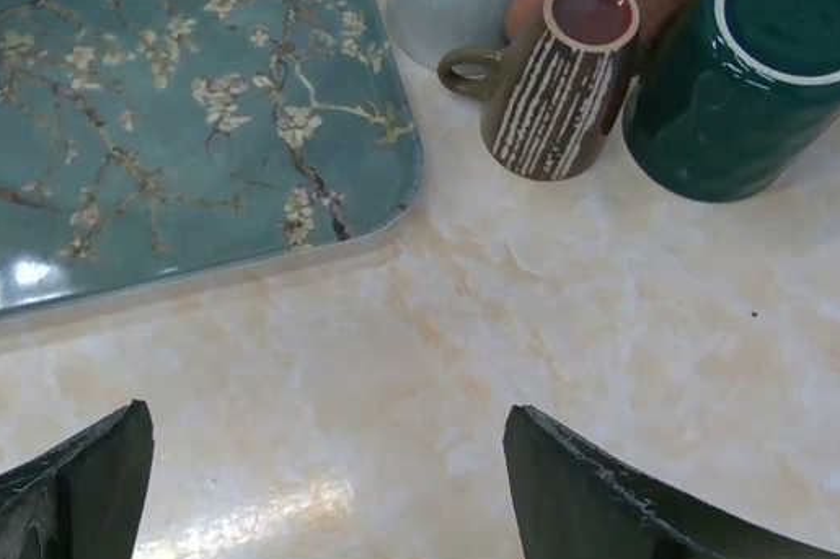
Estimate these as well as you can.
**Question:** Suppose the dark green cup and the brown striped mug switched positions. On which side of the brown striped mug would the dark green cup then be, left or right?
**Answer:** Left

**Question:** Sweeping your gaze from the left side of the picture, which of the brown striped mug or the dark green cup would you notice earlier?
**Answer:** The brown striped mug

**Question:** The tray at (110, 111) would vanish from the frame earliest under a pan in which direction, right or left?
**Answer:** Right

